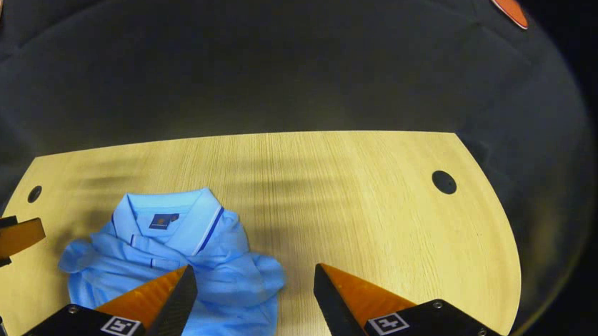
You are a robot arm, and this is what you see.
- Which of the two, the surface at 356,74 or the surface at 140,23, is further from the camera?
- the surface at 356,74
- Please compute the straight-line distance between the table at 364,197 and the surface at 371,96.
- 17.7 centimeters
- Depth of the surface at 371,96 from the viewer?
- 33.7 centimeters
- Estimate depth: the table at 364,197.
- 32.1 centimeters
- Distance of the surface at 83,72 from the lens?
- 18.6 centimeters
